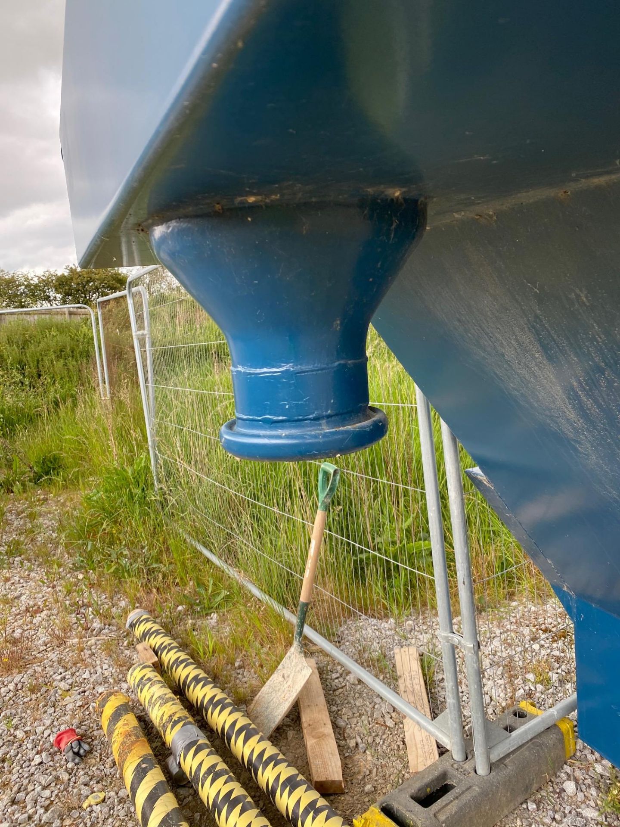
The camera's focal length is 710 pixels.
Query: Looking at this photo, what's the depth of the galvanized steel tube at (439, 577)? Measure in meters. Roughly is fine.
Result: Roughly 2.0 m
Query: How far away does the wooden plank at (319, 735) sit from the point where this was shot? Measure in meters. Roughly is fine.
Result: Roughly 2.3 m
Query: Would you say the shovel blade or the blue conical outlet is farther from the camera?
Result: The shovel blade
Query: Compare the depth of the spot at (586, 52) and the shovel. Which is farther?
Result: The shovel
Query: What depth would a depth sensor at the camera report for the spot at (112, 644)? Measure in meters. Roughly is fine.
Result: Roughly 3.0 m
